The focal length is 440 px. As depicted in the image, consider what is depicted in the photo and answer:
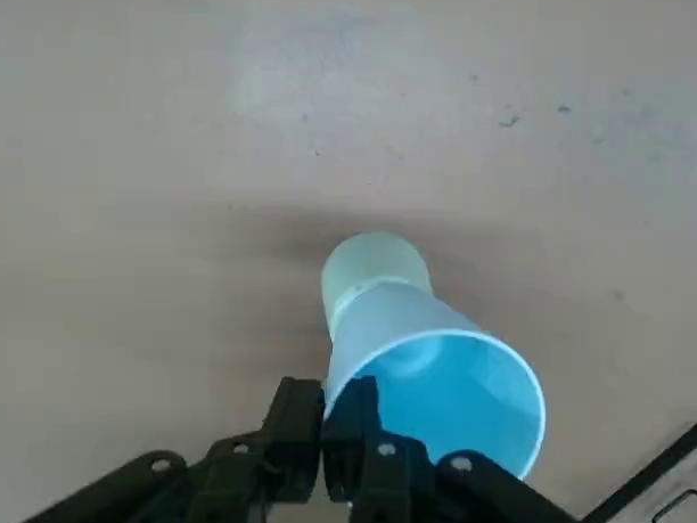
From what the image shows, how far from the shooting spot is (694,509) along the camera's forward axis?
336 mm

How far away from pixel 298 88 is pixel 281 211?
0.078 meters

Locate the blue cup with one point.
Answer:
(445, 382)

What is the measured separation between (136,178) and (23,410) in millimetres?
195

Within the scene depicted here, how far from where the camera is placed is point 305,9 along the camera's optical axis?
264mm

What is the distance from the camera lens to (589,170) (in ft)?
0.938

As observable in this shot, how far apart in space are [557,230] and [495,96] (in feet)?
0.323

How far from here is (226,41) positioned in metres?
0.268

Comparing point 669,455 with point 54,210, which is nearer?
point 54,210

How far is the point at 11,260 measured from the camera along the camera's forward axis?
29.8 centimetres

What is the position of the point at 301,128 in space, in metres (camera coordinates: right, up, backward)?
(-0.030, 0.084, -0.279)

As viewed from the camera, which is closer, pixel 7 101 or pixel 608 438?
pixel 7 101

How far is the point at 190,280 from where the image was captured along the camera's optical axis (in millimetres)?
302

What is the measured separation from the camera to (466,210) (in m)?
0.292

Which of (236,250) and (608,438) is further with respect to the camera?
(608,438)

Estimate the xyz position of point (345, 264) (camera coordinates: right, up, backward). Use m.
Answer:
(-0.002, -0.002, -0.275)

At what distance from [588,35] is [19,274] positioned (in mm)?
401

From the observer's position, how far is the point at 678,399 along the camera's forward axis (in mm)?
324
